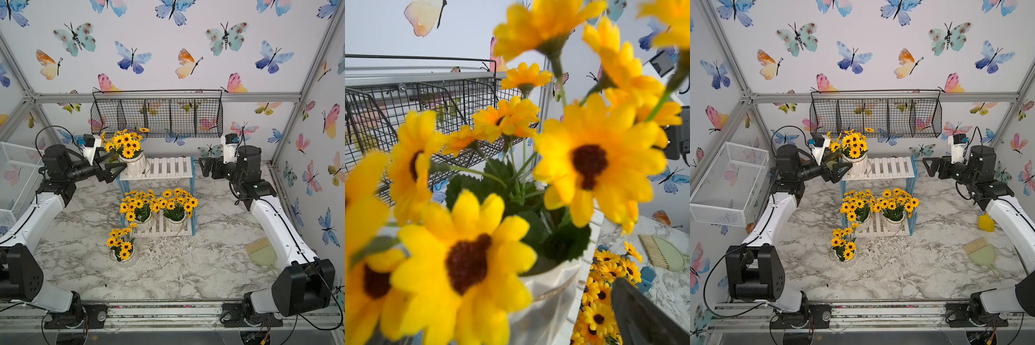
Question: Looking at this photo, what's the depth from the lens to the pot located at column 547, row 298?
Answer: 3.9 inches

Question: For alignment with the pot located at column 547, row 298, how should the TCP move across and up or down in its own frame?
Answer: 0.7 inches right and 0.3 inches down

